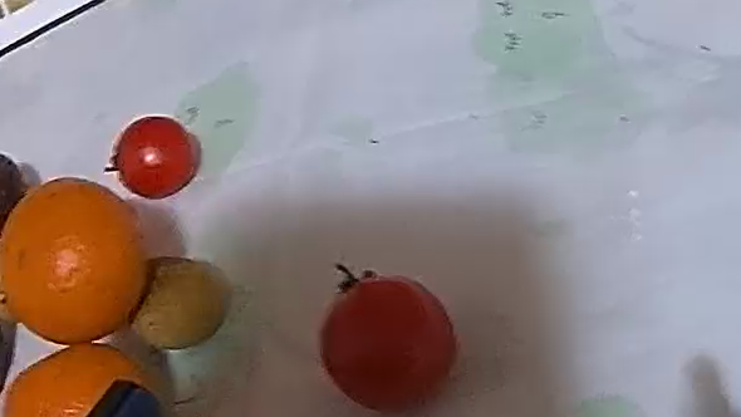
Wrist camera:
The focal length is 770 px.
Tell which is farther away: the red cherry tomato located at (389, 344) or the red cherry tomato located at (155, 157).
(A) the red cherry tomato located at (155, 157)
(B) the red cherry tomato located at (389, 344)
A
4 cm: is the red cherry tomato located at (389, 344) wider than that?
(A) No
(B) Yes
A
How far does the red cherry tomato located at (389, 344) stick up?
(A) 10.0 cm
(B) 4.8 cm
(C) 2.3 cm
C
